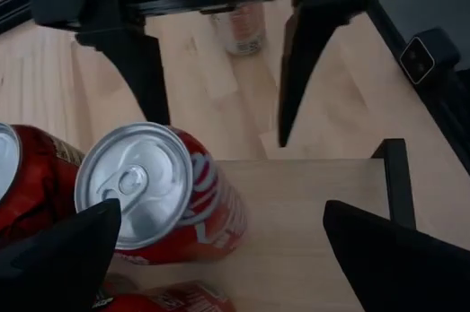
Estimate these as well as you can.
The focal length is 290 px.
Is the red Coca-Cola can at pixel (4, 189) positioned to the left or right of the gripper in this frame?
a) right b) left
b)
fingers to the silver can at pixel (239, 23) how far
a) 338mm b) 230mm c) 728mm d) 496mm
a)
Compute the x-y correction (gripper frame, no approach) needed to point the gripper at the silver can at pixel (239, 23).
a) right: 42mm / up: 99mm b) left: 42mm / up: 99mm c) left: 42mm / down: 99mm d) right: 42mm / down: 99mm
a)
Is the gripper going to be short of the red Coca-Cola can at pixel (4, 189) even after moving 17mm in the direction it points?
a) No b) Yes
b)
